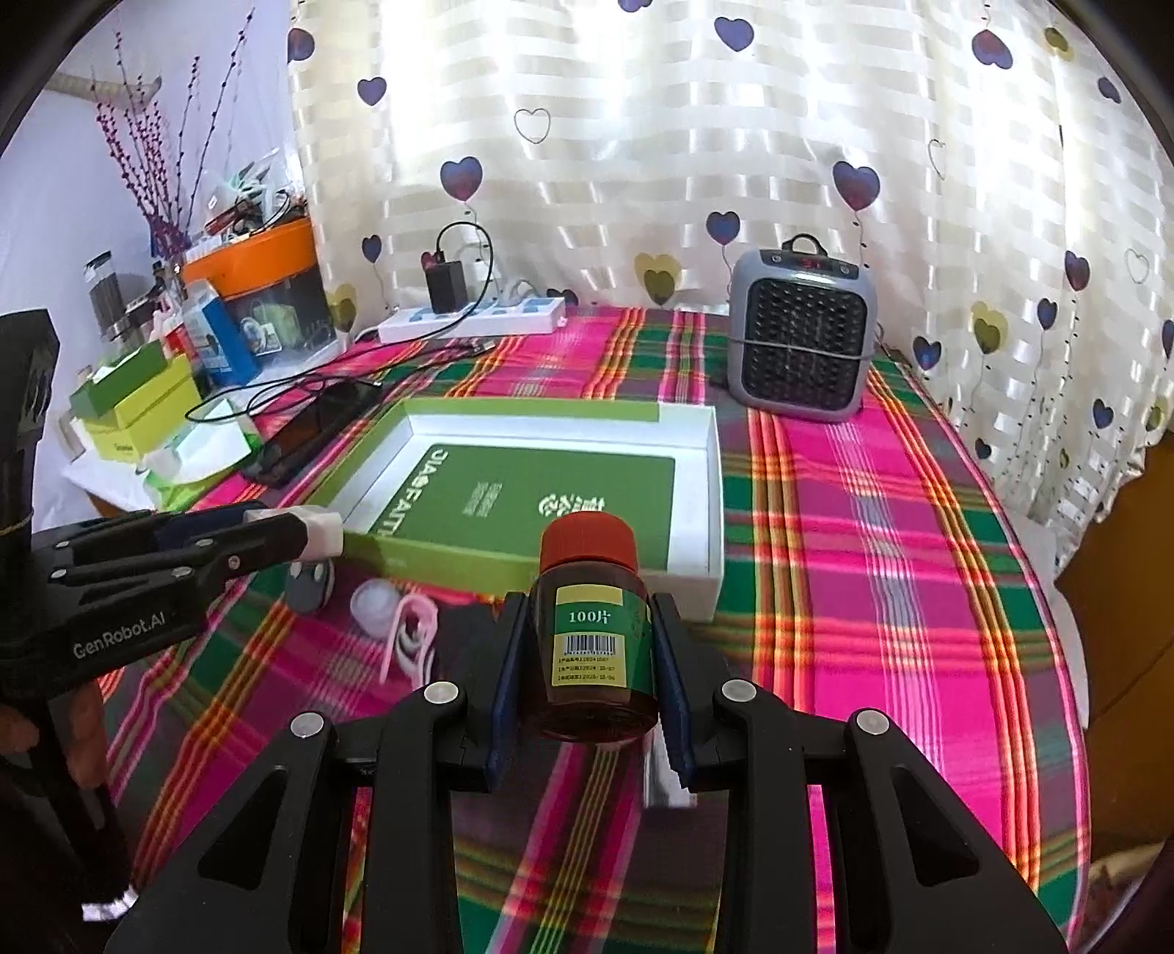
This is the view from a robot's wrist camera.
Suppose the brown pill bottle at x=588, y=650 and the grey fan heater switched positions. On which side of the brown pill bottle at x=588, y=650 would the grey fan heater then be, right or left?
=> left
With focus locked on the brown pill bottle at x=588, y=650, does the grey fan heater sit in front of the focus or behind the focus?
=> behind the focus
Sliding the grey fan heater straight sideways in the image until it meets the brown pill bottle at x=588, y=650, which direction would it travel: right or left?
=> left
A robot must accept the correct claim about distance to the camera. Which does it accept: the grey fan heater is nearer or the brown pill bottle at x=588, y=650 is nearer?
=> the brown pill bottle is nearer
